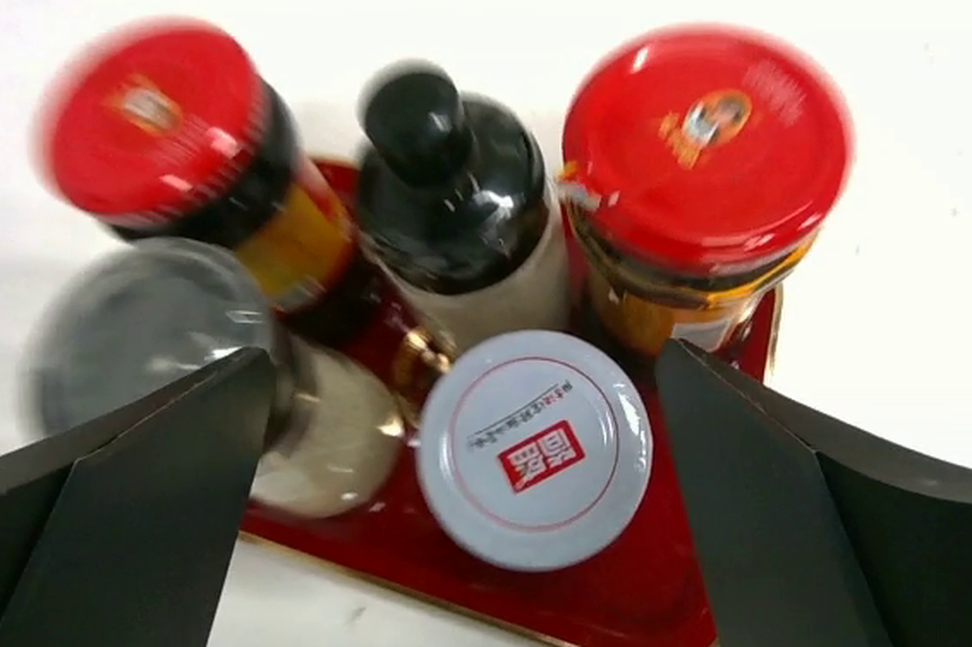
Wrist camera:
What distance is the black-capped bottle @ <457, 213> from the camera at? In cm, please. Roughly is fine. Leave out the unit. 19
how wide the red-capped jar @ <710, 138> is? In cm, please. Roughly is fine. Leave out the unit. 7
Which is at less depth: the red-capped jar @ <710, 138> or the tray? red-capped jar
